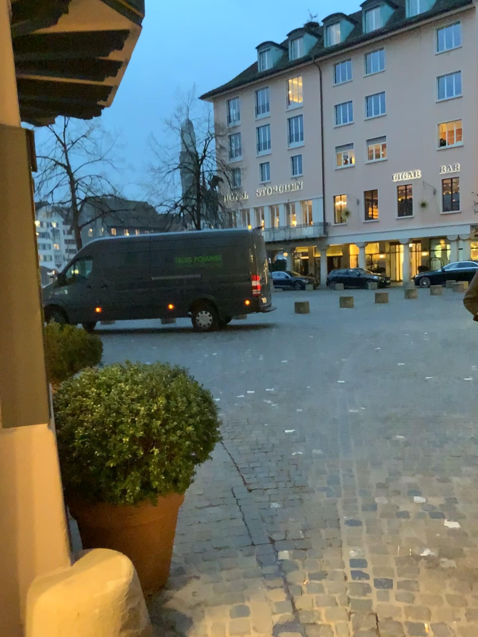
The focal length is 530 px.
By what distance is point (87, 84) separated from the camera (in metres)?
4.21

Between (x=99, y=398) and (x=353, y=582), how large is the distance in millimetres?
1399

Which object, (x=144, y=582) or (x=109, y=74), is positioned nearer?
(x=144, y=582)

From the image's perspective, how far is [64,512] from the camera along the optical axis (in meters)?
1.94

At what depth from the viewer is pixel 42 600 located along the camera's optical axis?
168 cm

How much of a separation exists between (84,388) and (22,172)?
3.10 feet

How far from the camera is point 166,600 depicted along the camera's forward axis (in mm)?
2279

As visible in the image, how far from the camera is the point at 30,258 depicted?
5.75 ft

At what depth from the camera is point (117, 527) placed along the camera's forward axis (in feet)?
7.34

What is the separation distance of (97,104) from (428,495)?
391cm

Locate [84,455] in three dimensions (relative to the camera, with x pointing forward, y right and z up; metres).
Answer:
(2.11, -0.61, -0.57)

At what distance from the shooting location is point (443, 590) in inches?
89.3

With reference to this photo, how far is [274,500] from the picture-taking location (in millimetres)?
3320

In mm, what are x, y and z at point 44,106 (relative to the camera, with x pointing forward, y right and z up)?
(4402, -1607, 1703)

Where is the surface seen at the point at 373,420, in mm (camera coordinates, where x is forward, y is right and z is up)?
(4855, 1243, -1001)

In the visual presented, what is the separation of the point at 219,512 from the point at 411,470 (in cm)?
139

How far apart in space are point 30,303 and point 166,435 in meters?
0.80

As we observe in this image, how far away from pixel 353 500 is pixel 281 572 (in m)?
0.91

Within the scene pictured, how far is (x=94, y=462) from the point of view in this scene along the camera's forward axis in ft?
6.90
